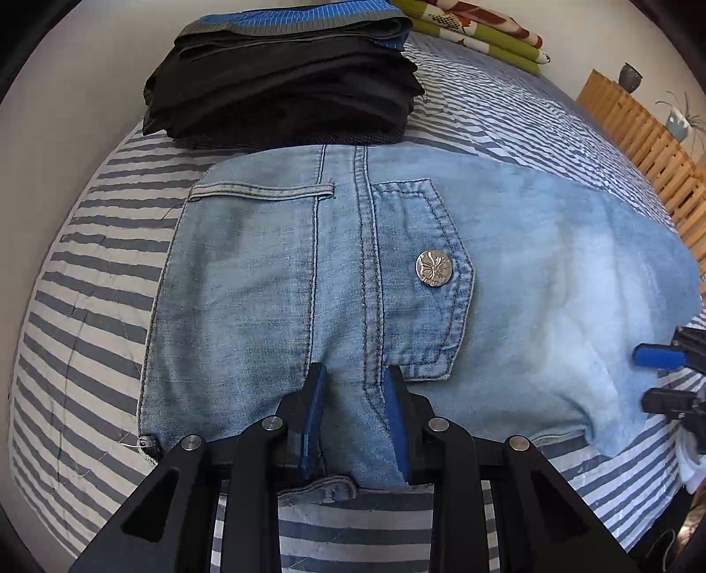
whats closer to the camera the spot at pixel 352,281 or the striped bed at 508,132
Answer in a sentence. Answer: Looking at the spot at pixel 352,281 and the striped bed at 508,132, the camera sits closer to the spot at pixel 352,281.
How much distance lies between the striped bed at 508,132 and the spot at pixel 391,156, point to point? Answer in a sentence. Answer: The straight-line distance between the striped bed at 508,132 and the spot at pixel 391,156 is 25.0 centimeters.
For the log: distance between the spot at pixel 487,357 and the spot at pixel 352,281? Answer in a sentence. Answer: The estimated distance from the spot at pixel 352,281 to the spot at pixel 487,357 is 7.9 centimeters.
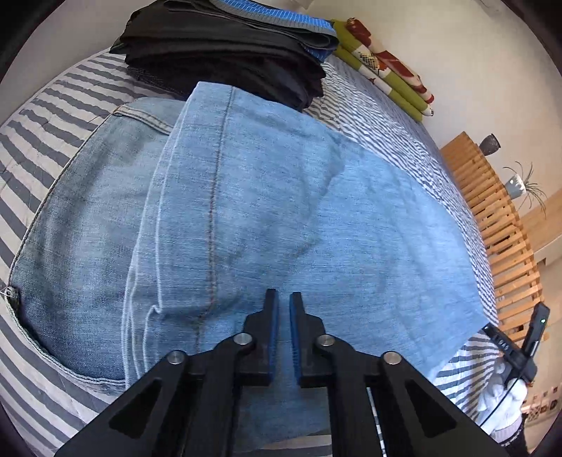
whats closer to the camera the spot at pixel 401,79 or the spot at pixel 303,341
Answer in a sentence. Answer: Looking at the spot at pixel 401,79 and the spot at pixel 303,341, the camera sits closer to the spot at pixel 303,341.
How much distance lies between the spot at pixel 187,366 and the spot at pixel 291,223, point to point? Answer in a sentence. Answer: The straight-line distance between the spot at pixel 187,366 and the spot at pixel 291,223 is 11.3 centimeters.
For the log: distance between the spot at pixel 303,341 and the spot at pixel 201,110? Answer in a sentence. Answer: The estimated distance from the spot at pixel 201,110 to the spot at pixel 303,341 is 16.4 centimeters.
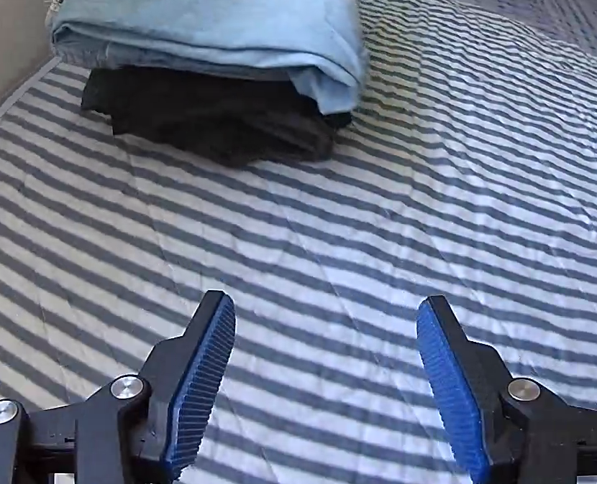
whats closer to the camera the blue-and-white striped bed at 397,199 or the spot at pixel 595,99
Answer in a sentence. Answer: Looking at the blue-and-white striped bed at 397,199 and the spot at pixel 595,99, the camera sits closer to the blue-and-white striped bed at 397,199.
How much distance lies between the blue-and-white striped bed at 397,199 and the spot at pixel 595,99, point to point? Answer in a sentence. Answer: The straight-line distance between the blue-and-white striped bed at 397,199 and the spot at pixel 595,99 is 52.1 centimeters.
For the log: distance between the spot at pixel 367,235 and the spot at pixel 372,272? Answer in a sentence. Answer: The estimated distance from the spot at pixel 372,272 to the spot at pixel 367,235 is 3.7 centimeters.
